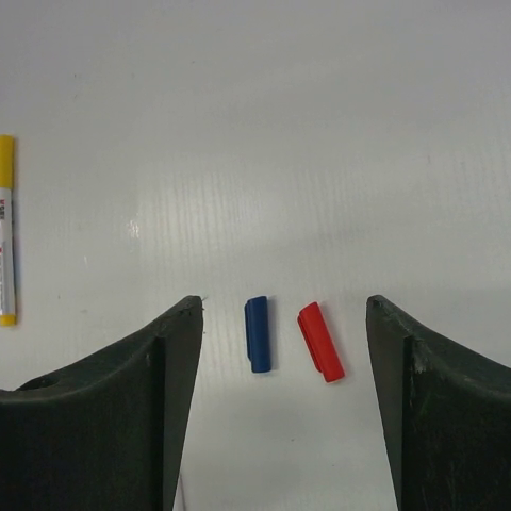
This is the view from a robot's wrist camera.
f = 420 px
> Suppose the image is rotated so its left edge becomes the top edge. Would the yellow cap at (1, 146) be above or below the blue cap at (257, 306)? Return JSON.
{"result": "above"}
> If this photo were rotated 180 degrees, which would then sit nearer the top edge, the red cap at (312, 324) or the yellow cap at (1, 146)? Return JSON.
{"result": "the red cap"}
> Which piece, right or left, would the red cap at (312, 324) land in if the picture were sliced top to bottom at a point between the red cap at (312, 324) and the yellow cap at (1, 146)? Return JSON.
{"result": "right"}
